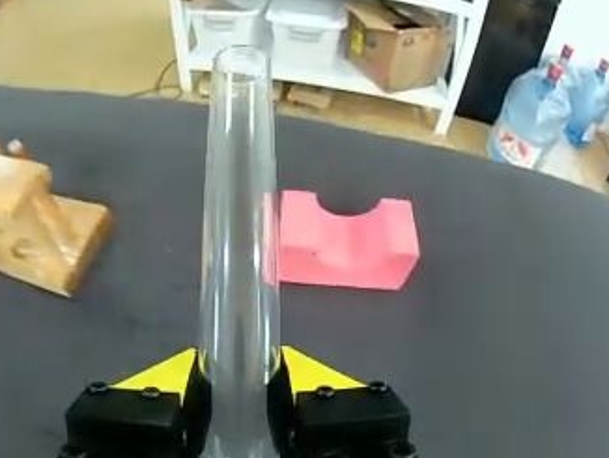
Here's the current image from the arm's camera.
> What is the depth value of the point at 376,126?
157 centimeters.
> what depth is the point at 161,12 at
220 centimeters.
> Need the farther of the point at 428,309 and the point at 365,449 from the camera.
The point at 428,309.
